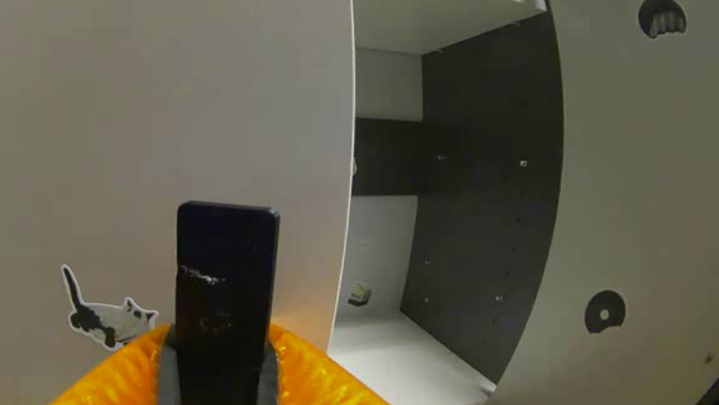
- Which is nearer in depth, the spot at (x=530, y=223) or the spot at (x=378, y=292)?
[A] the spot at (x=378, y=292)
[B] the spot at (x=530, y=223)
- B
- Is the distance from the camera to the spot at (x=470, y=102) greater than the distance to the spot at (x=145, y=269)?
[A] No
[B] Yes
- B
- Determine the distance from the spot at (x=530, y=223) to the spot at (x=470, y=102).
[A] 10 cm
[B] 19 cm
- B
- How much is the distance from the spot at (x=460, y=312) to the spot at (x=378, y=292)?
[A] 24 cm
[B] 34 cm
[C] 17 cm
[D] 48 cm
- C
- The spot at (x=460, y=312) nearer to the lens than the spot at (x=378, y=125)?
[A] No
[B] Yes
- B
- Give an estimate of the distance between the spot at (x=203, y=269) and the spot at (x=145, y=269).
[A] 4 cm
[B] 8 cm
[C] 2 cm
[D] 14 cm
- B
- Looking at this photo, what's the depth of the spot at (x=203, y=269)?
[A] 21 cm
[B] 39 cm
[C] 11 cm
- C
